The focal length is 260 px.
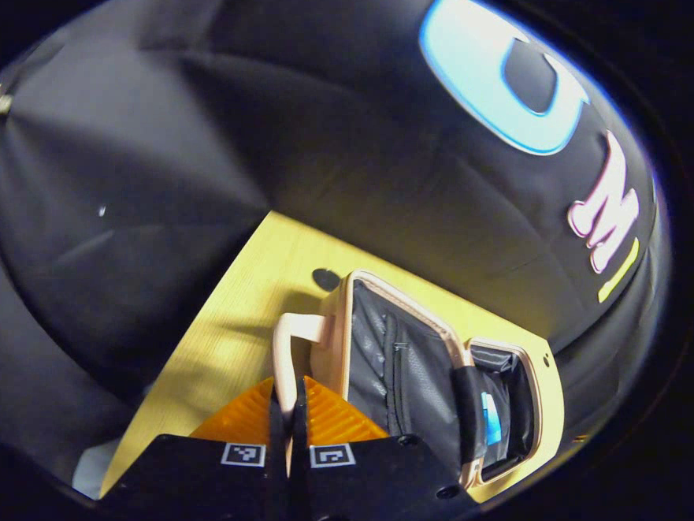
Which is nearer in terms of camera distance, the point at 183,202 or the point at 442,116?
the point at 442,116

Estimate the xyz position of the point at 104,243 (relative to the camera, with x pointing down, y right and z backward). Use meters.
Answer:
(-0.036, -0.403, -0.284)

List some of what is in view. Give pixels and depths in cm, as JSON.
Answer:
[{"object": "beige handle", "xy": [285, 355], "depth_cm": 12.5}]

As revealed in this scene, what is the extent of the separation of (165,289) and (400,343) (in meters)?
0.39

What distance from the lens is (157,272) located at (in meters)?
0.36

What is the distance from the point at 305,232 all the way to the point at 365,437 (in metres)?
0.42

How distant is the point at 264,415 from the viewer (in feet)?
0.28

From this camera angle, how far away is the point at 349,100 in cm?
25.2

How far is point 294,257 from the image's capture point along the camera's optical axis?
0.40 m

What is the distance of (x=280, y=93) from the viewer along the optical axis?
247mm

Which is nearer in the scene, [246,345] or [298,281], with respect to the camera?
[246,345]

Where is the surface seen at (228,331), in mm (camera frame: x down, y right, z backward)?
(91, -129, -253)

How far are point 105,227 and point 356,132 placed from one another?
0.42m

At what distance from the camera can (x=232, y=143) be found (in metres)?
0.31

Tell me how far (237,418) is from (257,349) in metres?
0.19

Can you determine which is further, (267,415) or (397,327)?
(397,327)

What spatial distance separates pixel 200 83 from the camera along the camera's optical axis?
0.712 feet

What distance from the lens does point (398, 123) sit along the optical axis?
0.889ft
